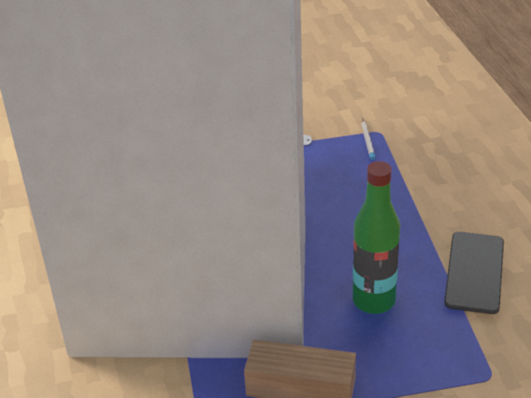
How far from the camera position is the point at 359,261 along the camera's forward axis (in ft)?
4.370

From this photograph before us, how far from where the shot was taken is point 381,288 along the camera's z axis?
4.427 ft

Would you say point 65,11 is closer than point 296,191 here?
Yes

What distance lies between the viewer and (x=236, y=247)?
1202 mm

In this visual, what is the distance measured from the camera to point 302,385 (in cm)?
124.6

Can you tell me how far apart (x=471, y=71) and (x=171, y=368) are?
84.3 centimetres

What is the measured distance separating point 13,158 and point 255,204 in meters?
0.675

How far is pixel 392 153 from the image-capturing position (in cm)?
165.5

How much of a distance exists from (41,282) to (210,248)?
36.8 centimetres

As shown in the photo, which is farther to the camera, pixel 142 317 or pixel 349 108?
pixel 349 108

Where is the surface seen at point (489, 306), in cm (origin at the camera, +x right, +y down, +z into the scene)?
(30.5, 14.6, 137.2)

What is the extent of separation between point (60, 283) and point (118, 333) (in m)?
0.111

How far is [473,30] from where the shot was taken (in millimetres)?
3326

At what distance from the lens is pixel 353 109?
1754 millimetres

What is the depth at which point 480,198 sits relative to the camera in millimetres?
1560

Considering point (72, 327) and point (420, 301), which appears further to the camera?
point (420, 301)

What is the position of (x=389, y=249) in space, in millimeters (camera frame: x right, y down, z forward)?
(161, 65, 1308)

